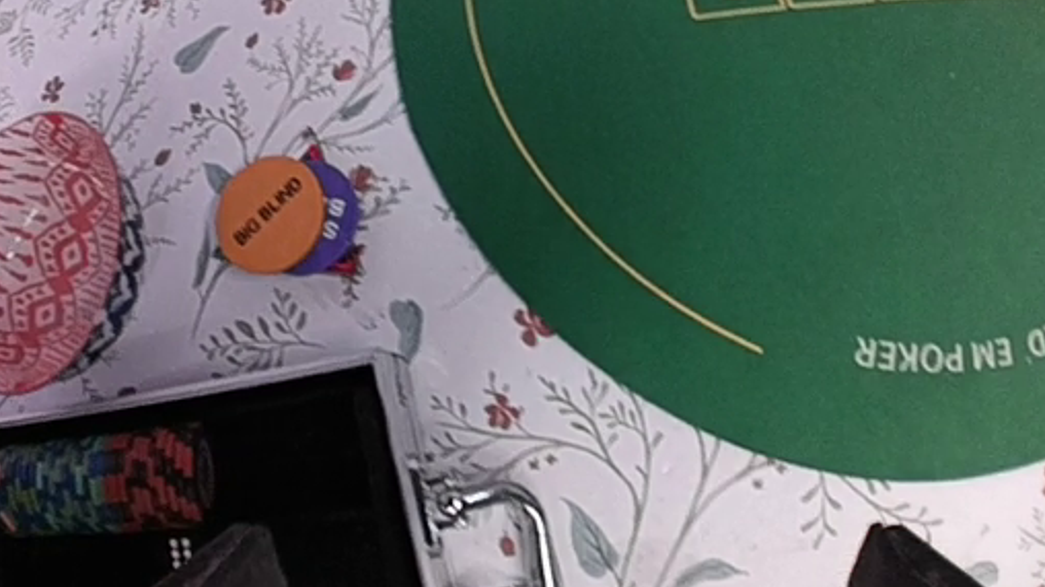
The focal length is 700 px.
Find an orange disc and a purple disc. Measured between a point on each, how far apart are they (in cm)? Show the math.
Orange disc: pixel (270, 206), depth ≈ 26.0 cm
Purple disc: pixel (338, 196), depth ≈ 26.5 cm
Offset in the image plane ≈ 2.7 cm
Depth offset = 26.5 - 26.0 = 0.5 cm
Distance = sqrt(offset in the image plane^2 + depth offset^2) = sqrt(2.7^2 + 0.5^2) = 2.7 cm
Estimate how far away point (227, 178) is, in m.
0.285
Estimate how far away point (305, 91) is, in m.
0.294
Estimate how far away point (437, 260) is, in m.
0.269
